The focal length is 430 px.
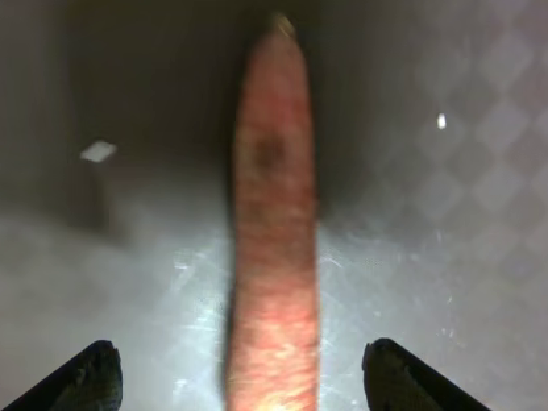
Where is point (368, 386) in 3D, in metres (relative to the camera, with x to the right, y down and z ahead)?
(0.019, 0.038, 0.091)

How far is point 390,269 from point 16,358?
112 millimetres

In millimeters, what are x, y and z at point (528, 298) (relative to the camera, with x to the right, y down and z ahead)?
(76, 28, 134)

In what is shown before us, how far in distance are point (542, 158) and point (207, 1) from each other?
9.7 cm

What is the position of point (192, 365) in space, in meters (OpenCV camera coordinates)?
(-0.025, 0.048, 0.126)

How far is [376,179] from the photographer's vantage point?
0.116 metres

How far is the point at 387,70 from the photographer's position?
10.9 centimetres

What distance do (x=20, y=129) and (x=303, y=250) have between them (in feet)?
0.247

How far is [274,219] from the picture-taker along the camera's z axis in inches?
3.78

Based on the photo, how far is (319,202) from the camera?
0.381 ft

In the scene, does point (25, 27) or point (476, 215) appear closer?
point (25, 27)

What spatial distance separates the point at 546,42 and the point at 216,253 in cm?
9.9

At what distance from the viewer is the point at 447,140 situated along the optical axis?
0.116 metres

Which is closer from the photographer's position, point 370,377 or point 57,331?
point 370,377

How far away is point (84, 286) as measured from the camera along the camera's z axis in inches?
4.50

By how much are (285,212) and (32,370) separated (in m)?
0.091

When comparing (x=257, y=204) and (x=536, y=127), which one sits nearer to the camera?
(x=257, y=204)

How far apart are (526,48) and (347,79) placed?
0.150 ft

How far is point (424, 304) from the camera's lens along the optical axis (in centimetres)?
13.0

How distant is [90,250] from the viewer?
11.2cm

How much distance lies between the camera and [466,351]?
0.136 m
